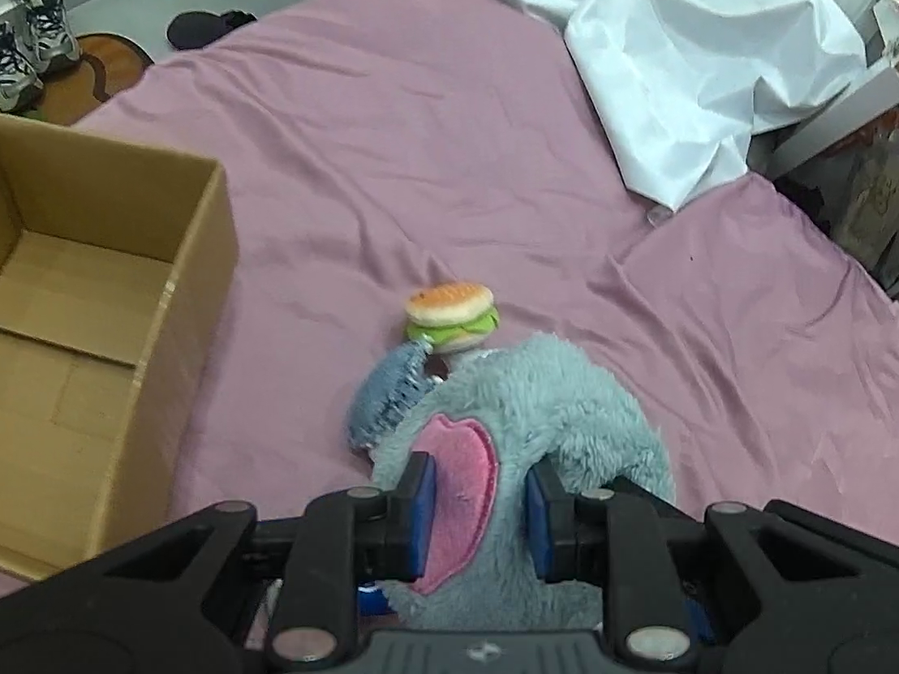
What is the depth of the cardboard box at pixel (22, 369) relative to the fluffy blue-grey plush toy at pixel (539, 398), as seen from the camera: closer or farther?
farther
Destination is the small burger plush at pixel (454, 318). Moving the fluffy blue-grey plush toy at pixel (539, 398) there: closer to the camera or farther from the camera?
farther
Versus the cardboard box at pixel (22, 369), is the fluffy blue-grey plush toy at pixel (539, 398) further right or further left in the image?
right
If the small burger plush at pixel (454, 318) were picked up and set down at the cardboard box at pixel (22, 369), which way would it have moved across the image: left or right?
left
